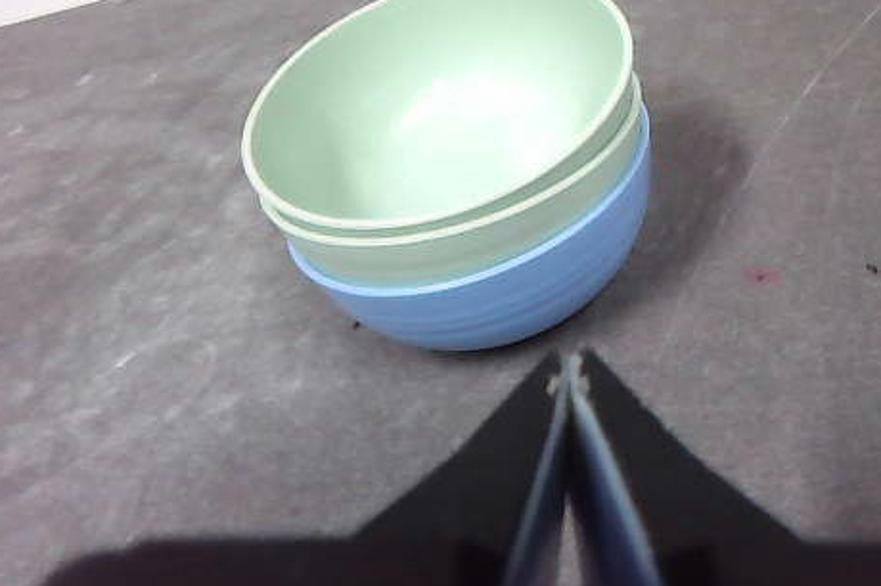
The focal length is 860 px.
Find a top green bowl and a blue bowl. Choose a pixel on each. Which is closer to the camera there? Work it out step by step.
Top green bowl: pixel (464, 92), depth ~ 35.6 cm
Blue bowl: pixel (506, 303), depth ~ 26.7 cm
Comparison: 26.7 < 35.6
Answer: blue bowl
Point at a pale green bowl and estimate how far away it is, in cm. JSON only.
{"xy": [433, 255], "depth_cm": 25.1}
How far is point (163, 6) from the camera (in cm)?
76.6
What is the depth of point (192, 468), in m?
0.306
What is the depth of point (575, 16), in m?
0.315
